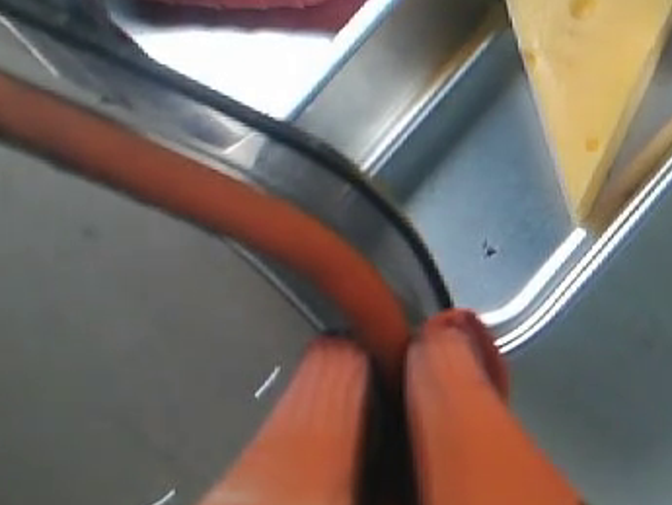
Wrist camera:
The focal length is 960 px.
Can you tell me which is farther away, the point at <624, 186> or the point at <390, 326>?
Answer: point at <624, 186>
Can you tell me which is farther away, the point at <630, 20> or the point at <468, 100>?
Answer: point at <468, 100>
Can you tell me which is farther away, the point at <336, 291> or the point at <620, 195>?
Answer: point at <620, 195>
Would the cheese near <589, 45> be more than 4 inches from the camera in this shot? True or false?
Answer: true
What's the distance to the point at <302, 80> from the camera position, in inches? Number only.
Answer: 10.1
